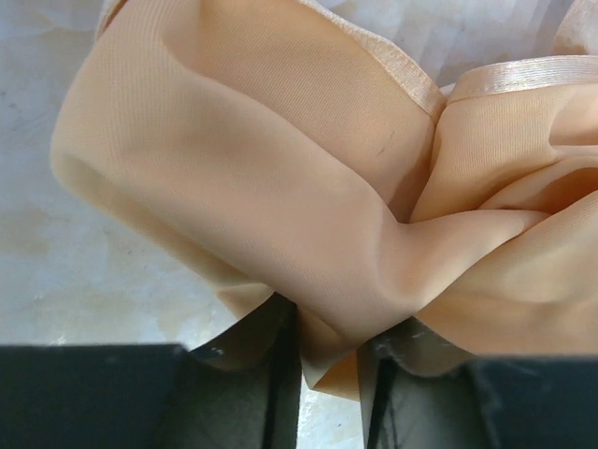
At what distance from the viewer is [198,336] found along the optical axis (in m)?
0.15

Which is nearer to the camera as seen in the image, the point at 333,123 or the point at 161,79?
the point at 161,79

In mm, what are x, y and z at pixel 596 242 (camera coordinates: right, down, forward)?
(102, 6, 129)

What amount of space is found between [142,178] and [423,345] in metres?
0.07

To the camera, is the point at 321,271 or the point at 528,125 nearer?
the point at 321,271

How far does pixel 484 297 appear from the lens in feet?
0.46

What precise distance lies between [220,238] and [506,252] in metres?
0.09

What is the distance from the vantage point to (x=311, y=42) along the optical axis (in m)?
0.12

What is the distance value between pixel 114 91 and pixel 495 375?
0.320ft

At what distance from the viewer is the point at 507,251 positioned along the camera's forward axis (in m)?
0.13

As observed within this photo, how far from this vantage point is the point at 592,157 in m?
0.13

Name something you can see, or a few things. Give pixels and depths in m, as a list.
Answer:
- peach napkin [320, 187]: 0.113 m

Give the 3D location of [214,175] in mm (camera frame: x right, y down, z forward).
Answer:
(-21, -12, 105)

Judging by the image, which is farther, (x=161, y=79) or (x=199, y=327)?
(x=199, y=327)

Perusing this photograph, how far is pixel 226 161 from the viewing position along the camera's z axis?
0.11 metres

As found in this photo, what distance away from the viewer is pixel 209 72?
4.43 inches

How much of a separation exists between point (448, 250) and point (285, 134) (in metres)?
0.06

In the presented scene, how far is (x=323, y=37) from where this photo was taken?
0.12 m
